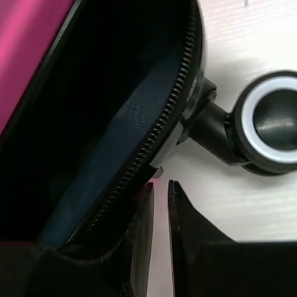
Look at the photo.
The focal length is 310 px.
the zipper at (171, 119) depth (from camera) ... 5 inches
